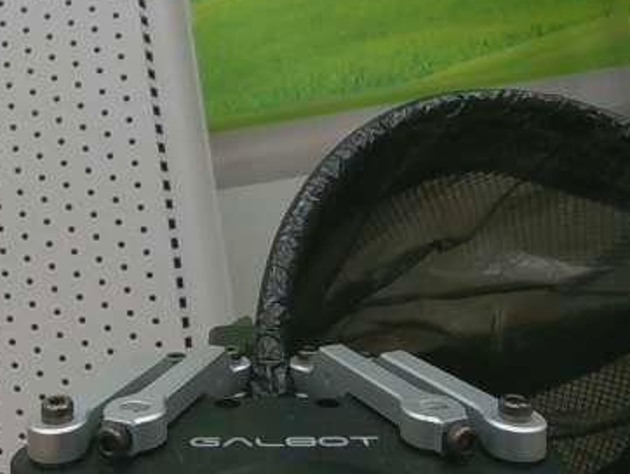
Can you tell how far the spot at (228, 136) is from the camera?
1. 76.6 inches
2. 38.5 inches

2

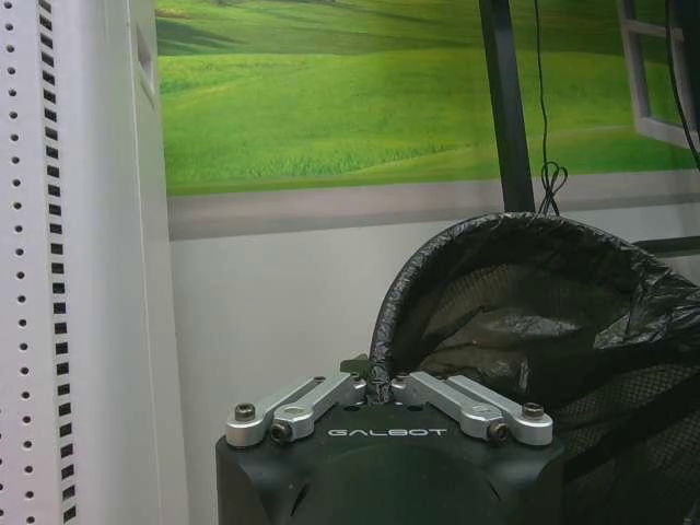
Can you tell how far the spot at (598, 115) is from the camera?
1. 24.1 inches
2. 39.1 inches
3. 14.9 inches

2

